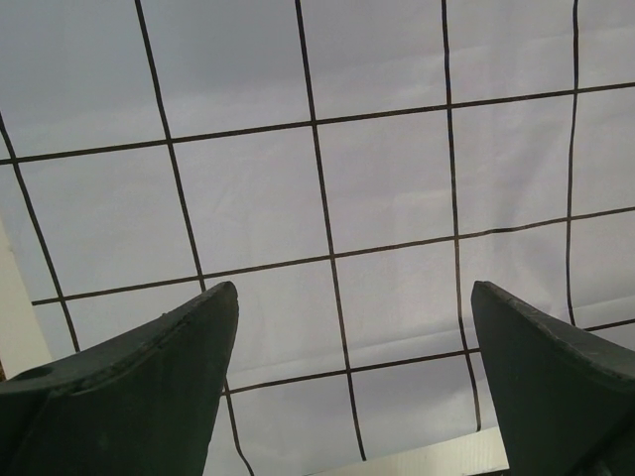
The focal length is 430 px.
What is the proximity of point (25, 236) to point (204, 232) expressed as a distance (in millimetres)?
99

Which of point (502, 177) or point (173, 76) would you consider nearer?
point (173, 76)

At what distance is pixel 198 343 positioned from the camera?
115mm

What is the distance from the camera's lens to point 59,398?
6.4cm

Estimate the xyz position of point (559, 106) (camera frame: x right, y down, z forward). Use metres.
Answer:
(0.152, -0.083, 0.253)

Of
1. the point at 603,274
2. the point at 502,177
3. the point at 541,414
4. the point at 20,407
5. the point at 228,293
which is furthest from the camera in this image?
the point at 603,274

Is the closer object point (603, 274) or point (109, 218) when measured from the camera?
point (109, 218)

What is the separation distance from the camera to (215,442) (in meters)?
0.301

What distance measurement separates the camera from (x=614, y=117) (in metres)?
0.256

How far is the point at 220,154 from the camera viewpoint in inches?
9.92

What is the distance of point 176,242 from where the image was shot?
26.4 centimetres

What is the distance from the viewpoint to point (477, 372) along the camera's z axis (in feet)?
0.928

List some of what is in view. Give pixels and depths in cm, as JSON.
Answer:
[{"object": "cloth", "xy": [384, 178], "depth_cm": 26.0}]

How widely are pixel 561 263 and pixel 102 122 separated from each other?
30.0 cm

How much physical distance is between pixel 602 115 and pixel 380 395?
0.777ft

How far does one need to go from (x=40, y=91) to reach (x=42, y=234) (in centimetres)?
7.9

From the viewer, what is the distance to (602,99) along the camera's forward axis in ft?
0.831

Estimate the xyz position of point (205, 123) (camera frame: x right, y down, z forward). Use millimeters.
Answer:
(-62, -65, 247)
